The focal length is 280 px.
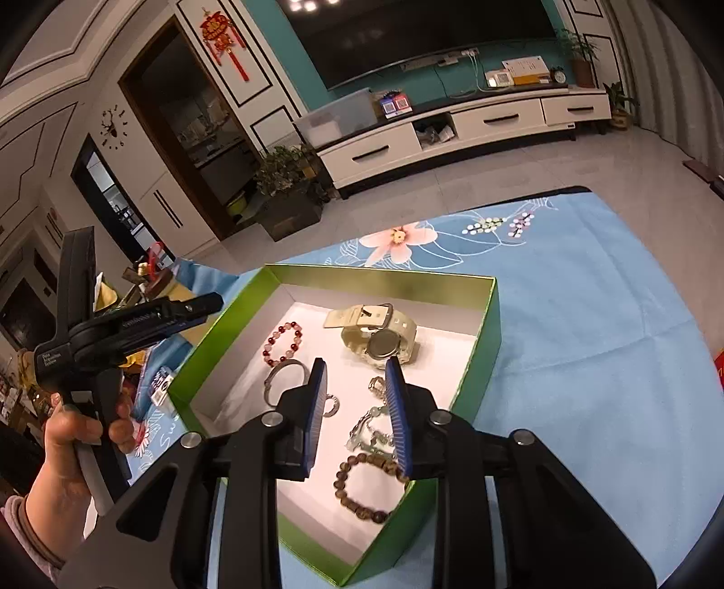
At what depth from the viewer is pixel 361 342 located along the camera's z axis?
0.821 ft

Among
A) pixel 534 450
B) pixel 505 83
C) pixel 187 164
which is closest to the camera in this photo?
pixel 534 450

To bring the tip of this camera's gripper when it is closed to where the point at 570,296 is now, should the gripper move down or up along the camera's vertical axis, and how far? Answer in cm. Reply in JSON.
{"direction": "up", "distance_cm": 3.4}

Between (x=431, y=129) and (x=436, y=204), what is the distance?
1.900ft

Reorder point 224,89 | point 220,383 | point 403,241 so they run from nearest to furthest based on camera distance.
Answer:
point 220,383, point 403,241, point 224,89

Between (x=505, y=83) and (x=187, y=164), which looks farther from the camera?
(x=187, y=164)

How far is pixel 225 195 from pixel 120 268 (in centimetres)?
176.8

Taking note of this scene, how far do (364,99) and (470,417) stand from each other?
1.627m

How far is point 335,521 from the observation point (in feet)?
0.516

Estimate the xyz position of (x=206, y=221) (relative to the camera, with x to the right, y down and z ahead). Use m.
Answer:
(-1.468, -0.708, 2.355)

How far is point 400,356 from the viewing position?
0.227 metres

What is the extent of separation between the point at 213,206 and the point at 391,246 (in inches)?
103.92

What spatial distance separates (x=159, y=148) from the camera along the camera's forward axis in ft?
5.851

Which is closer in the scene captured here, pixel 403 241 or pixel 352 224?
pixel 403 241

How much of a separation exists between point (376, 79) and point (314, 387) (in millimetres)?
1946

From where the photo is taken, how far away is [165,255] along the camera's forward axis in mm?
2612

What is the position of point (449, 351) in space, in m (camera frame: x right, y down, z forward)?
(0.078, 0.048, 0.225)

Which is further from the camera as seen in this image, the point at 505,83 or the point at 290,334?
the point at 505,83

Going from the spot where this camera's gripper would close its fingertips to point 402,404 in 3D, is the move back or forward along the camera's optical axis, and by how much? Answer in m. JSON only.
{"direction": "back", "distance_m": 0.040}

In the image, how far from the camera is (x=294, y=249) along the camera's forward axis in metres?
1.571

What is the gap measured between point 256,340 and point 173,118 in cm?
427.5

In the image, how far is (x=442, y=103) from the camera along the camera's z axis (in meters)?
1.285

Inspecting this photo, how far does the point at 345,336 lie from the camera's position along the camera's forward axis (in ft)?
0.796

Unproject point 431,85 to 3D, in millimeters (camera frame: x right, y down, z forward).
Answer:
(484, -1365, 1399)

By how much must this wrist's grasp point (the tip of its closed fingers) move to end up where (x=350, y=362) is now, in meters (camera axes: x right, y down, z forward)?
(-0.008, 0.029, 0.137)

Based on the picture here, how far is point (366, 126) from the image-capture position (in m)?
1.423

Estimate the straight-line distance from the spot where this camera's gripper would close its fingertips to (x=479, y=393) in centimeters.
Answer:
9.8
